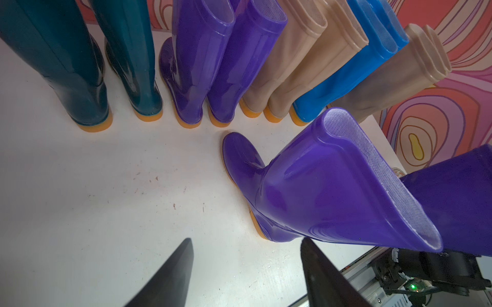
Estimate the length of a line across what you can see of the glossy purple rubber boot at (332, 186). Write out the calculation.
Actual span ≈ 15.7 cm
Edges: (329, 241), (338, 108)
Span in pixels = sqrt((338 - 329)^2 + (241 - 108)^2) = 133 px
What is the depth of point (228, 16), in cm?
18.6
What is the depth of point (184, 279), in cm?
8.4
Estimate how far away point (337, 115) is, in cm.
17.7
